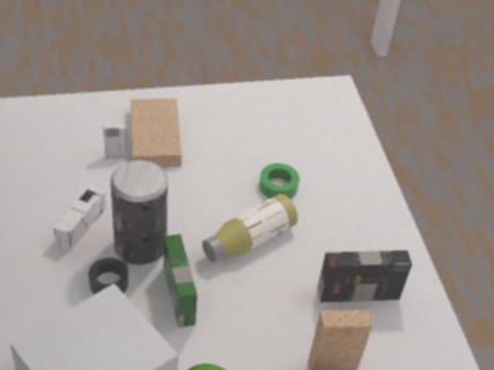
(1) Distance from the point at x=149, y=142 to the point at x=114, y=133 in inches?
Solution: approximately 2.1 inches
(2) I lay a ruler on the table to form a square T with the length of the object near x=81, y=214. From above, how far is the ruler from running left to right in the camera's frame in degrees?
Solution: approximately 21 degrees
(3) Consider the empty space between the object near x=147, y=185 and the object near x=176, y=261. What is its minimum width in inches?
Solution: approximately 0.4 inches
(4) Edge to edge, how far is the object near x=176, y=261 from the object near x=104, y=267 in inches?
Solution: approximately 1.8 inches
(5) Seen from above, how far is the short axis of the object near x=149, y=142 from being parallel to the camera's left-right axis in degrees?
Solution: approximately 11 degrees
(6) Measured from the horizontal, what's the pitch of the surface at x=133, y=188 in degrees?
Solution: approximately 1 degree
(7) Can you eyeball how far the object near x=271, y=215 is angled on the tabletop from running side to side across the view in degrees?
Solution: approximately 38 degrees
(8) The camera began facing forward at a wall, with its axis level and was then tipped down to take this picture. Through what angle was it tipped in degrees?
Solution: approximately 45 degrees
